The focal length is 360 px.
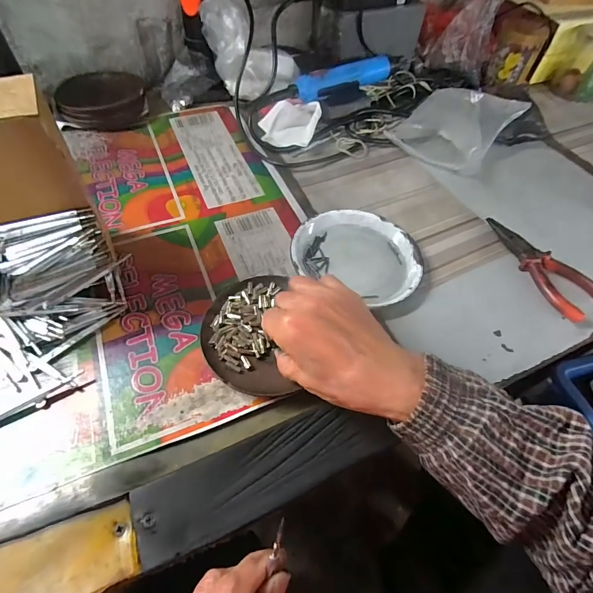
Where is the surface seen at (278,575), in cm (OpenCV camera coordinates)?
(-1.0, 15.9, 20.5)

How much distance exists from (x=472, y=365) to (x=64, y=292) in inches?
14.48

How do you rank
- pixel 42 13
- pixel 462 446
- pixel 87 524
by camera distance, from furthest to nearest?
1. pixel 42 13
2. pixel 87 524
3. pixel 462 446

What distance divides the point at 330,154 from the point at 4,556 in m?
0.505

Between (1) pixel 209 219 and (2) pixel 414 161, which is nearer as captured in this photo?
(1) pixel 209 219

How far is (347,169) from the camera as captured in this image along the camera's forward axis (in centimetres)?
48.2

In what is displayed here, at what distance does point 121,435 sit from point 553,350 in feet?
1.245

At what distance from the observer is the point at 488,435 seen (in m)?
0.213

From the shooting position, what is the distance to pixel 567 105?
25.80 inches

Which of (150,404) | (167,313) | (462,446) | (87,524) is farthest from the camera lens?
(167,313)

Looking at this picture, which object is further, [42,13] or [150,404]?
[42,13]

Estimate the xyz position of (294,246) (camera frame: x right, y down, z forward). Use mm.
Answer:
(-2, -52, 376)

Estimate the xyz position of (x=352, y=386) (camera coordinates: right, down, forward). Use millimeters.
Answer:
(35, 56, 226)

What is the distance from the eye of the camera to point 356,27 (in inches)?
21.92

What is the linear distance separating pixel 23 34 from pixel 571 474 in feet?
2.400

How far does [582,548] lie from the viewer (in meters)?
0.202

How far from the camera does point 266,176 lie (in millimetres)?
462

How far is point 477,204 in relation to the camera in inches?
18.71

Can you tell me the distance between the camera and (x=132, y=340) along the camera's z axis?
1.044 ft

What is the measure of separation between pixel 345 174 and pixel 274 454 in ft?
1.171

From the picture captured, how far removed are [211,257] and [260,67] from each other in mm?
324

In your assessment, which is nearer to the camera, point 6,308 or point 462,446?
point 462,446

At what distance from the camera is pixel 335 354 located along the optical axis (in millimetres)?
226
